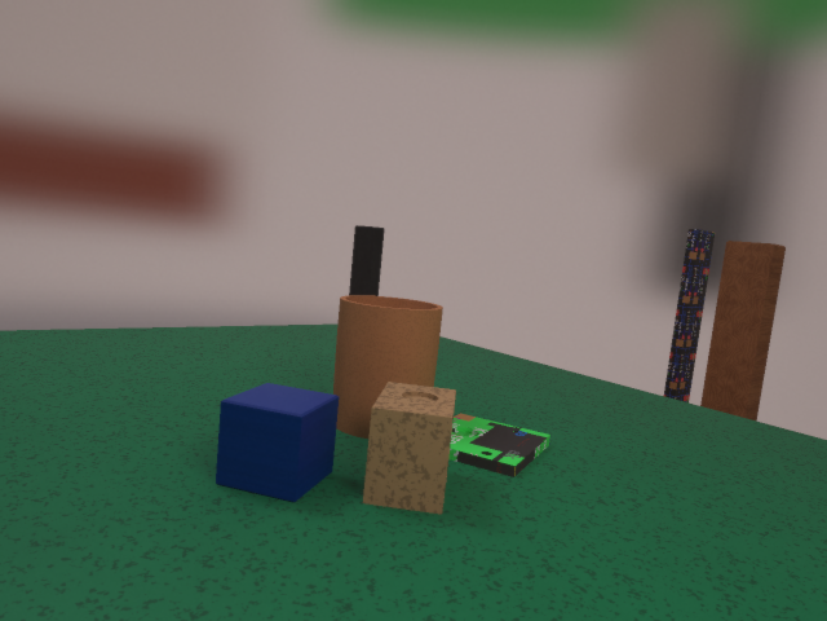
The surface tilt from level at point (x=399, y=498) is 90 degrees.
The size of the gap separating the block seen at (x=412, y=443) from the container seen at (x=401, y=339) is 50 mm.
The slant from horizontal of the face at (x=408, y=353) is 89 degrees.
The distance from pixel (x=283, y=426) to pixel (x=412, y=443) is 79 mm.
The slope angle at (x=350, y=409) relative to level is 88 degrees.
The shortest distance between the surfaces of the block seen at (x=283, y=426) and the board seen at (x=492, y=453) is 86 mm.
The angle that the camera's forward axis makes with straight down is 83 degrees.
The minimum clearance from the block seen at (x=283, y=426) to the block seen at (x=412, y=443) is 29 mm.
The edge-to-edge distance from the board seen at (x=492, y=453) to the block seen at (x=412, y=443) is 26 mm.
